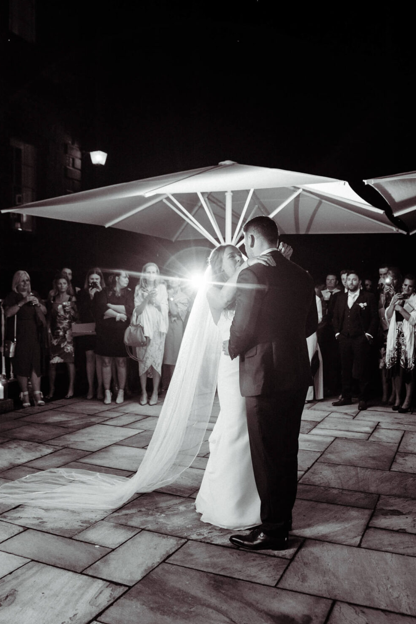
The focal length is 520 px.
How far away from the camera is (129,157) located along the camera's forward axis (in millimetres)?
12372

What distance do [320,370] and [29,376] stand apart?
3784 millimetres

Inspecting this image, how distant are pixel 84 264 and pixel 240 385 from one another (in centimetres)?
869

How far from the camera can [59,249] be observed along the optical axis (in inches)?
397

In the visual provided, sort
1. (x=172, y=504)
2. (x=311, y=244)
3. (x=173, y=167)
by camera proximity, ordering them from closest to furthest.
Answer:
(x=172, y=504), (x=311, y=244), (x=173, y=167)

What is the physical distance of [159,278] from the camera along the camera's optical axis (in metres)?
6.74

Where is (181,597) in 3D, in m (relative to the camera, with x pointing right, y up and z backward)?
(-0.12, -1.26, -2.21)

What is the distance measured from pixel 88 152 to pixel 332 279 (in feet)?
20.6

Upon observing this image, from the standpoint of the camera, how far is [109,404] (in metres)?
6.58

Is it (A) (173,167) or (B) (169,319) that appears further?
(A) (173,167)

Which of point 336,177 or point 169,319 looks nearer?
point 169,319

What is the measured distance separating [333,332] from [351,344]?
819 mm

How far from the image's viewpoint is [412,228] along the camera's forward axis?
16.0 ft

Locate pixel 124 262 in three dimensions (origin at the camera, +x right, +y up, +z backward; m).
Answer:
(-1.92, 1.12, -12.02)

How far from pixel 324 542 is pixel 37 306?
474cm

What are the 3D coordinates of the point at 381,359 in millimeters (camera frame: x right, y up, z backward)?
(2278, -624, -6735)

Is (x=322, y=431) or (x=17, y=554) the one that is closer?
(x=17, y=554)

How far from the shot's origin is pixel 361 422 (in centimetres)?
572

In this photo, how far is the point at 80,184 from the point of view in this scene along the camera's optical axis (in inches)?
435

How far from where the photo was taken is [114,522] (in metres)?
3.05

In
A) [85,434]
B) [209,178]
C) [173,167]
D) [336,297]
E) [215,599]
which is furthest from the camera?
[173,167]

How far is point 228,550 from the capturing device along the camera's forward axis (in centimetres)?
267

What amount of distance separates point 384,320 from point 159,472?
14.2 ft
